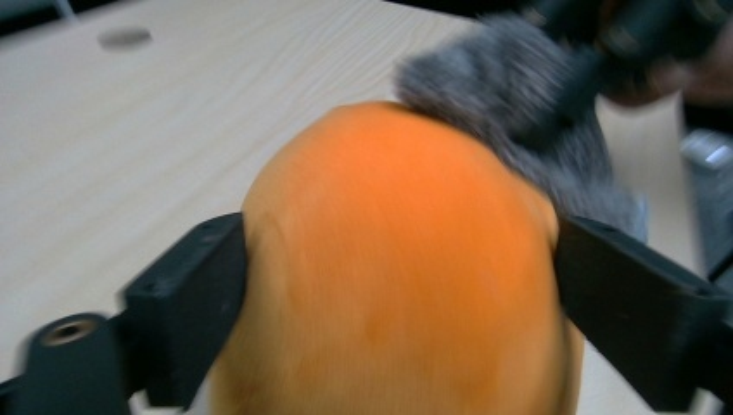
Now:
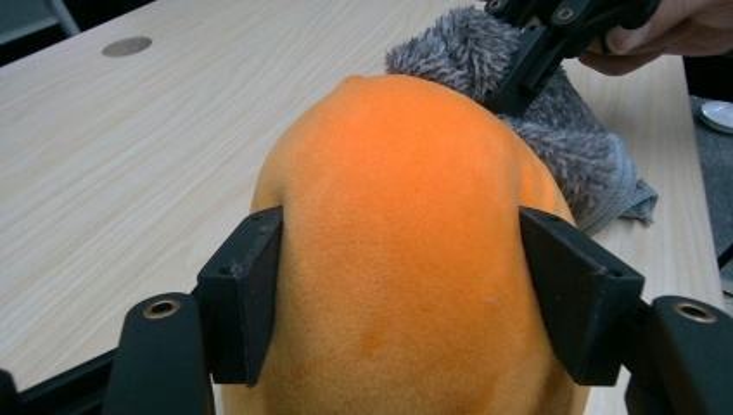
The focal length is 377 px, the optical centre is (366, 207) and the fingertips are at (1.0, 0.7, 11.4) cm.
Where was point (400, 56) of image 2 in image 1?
[409, 76]
